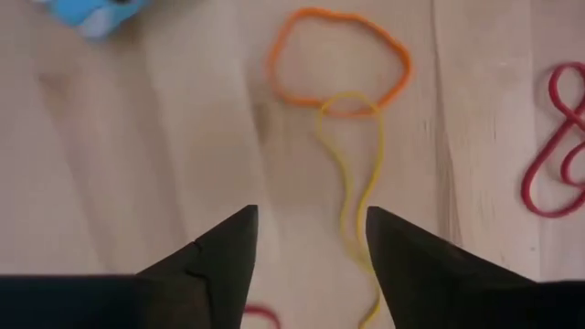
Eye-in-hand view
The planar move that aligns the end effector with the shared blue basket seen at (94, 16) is 8.6 cm to the left and 7.0 cm up.
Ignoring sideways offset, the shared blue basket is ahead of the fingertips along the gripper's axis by 3.0 cm.
